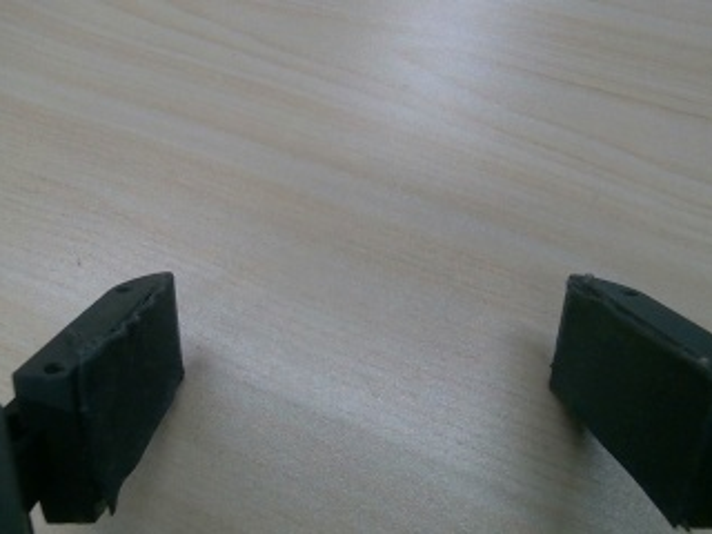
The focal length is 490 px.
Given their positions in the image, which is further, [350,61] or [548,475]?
[350,61]

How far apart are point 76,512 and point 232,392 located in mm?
45

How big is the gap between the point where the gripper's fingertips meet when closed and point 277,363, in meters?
0.025

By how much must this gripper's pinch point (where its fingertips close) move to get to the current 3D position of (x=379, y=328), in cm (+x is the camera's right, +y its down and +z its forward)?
(0.5, 0.8, 0.1)

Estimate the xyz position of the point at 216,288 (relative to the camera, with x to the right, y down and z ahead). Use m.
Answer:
(-0.034, 0.005, 0.116)

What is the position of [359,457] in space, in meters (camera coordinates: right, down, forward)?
(0.001, 0.039, 0.100)

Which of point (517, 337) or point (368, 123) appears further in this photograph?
point (368, 123)

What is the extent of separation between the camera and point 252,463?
9.8 centimetres

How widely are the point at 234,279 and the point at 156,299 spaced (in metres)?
0.040

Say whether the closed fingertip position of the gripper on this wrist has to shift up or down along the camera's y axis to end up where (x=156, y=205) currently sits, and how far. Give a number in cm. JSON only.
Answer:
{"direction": "up", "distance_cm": 2.3}

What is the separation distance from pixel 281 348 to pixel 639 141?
119 mm

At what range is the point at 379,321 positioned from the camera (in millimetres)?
114

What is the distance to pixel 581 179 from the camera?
13.8 centimetres

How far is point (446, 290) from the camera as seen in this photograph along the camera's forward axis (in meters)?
0.119

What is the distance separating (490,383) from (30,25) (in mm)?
188

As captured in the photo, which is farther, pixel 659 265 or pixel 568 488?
pixel 659 265

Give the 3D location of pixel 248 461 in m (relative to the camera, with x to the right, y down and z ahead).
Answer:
(-0.022, 0.040, 0.098)

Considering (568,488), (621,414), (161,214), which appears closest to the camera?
(621,414)

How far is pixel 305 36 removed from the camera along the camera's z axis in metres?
0.162

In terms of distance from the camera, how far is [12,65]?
0.150m

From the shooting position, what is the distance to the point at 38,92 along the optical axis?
5.69 inches

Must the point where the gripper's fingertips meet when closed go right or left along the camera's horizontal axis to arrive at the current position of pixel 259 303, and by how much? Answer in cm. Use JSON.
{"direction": "left", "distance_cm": 2.4}

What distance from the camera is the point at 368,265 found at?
0.397 feet

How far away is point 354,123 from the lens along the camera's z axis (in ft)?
0.471

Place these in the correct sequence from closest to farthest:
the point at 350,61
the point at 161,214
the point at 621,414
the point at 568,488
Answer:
the point at 621,414
the point at 568,488
the point at 161,214
the point at 350,61
